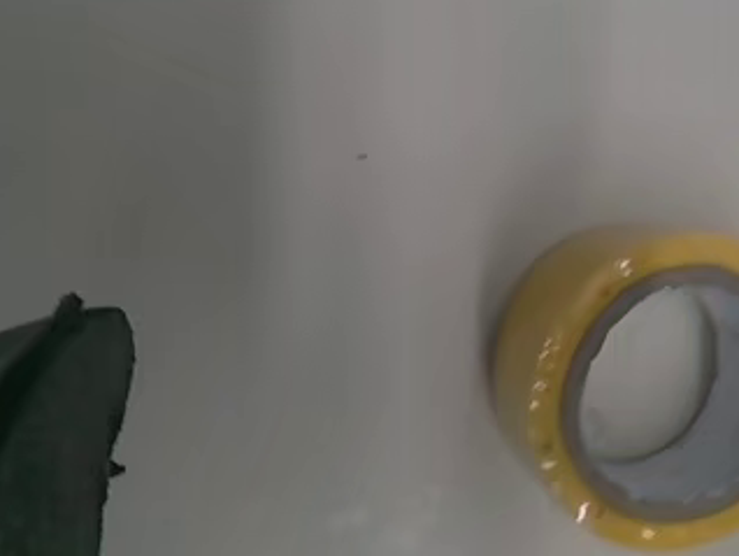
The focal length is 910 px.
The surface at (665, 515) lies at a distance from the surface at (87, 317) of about 84 mm.
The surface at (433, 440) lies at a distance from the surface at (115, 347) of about 53 mm.
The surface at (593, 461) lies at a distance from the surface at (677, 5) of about 67 mm.
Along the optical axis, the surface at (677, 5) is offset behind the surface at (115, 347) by 37 mm.
